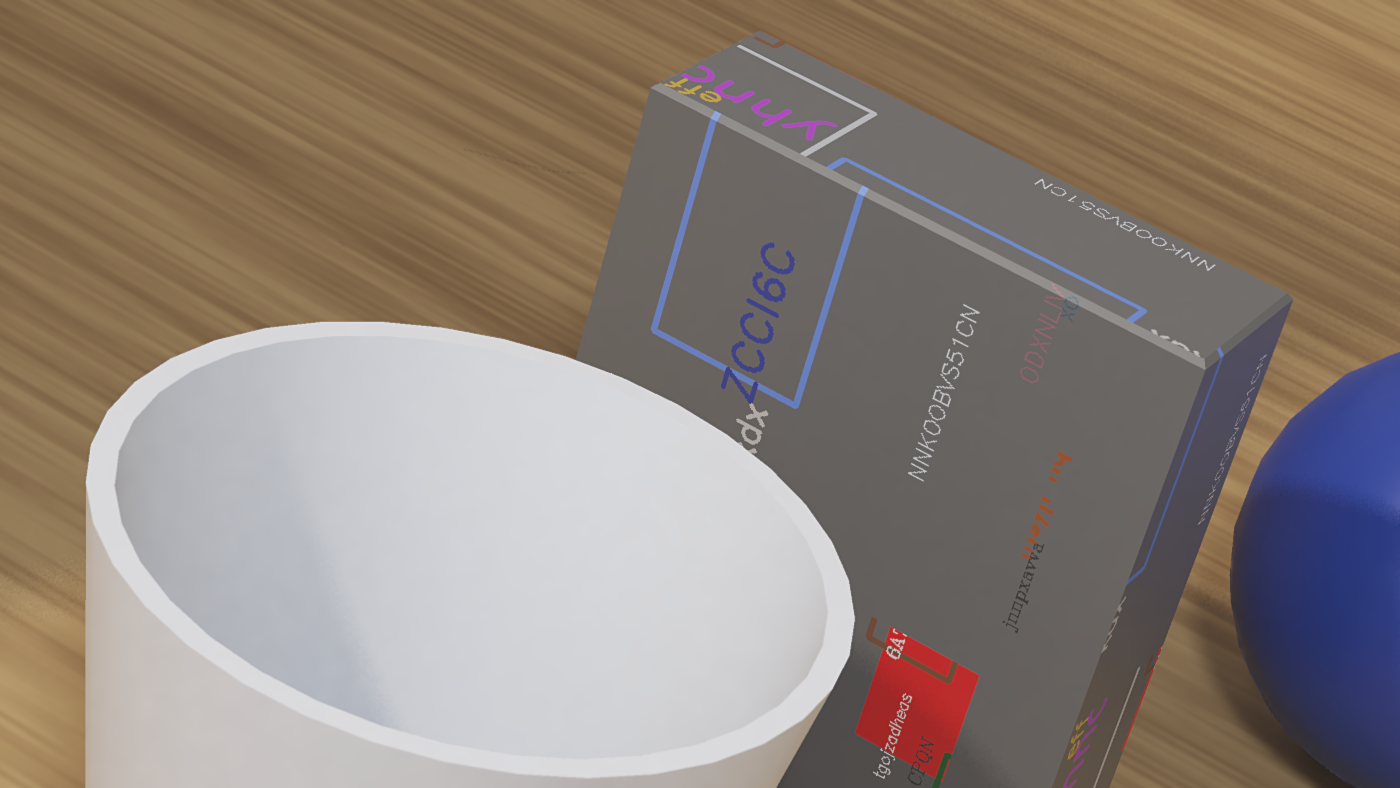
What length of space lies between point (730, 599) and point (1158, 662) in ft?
0.476

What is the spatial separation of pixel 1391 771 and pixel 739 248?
12.3cm

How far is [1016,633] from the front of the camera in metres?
0.496

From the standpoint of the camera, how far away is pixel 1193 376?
471 millimetres

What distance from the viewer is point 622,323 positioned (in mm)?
511

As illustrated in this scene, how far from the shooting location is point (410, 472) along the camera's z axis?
0.470 m

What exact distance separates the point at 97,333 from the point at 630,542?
15.0 cm

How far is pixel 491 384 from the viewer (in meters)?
0.467

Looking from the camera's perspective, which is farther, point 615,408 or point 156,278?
point 156,278

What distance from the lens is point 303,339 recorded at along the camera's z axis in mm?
457

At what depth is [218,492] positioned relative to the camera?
456 mm

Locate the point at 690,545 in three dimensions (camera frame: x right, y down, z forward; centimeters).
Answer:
(-0.1, 1.7, 46.3)

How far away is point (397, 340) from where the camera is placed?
462mm

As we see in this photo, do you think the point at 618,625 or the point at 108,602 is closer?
the point at 108,602

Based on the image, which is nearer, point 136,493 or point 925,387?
point 136,493

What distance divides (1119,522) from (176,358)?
11.7 cm

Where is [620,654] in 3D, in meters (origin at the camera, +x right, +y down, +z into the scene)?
(-0.009, 0.031, 0.471)
